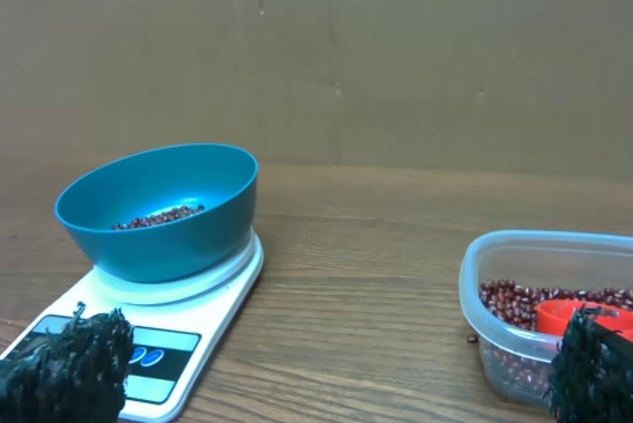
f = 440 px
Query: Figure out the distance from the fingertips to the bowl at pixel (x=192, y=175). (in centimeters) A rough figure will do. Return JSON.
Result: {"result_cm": 40}
